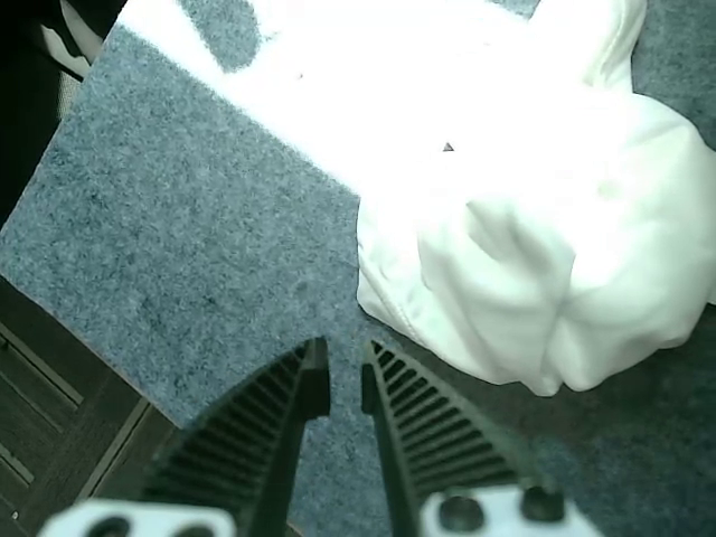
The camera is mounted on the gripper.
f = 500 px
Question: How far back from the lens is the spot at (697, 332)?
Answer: Approximately 24.6 cm.

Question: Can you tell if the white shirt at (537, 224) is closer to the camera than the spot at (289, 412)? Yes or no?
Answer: No.

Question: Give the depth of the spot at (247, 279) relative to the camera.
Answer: Approximately 30.5 cm.

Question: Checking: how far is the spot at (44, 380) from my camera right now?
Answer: Approximately 115.6 cm.

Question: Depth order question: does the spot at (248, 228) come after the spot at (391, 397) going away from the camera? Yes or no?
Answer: Yes.

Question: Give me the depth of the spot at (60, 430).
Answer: Approximately 114.8 cm.

